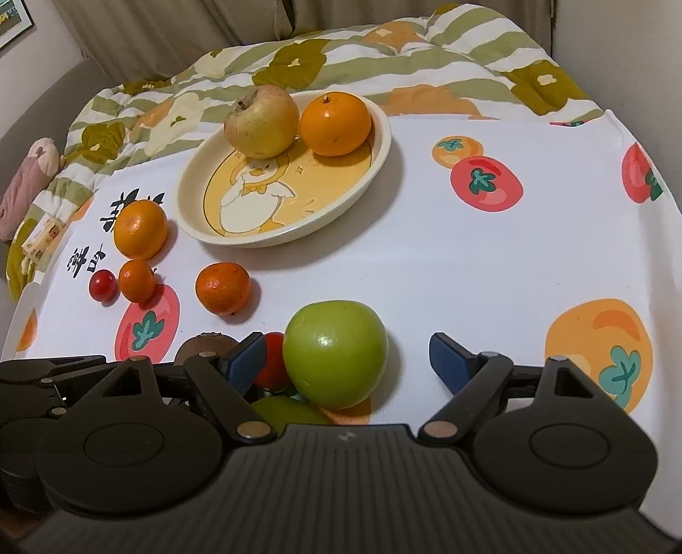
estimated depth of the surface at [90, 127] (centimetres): 89.1
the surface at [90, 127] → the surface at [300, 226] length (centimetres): 133.6
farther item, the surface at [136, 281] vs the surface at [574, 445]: surface at [136, 281]
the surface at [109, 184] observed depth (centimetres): 38.7
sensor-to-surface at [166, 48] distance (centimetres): 109.5
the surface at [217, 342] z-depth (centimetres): 15.6
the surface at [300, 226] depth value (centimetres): 19.8
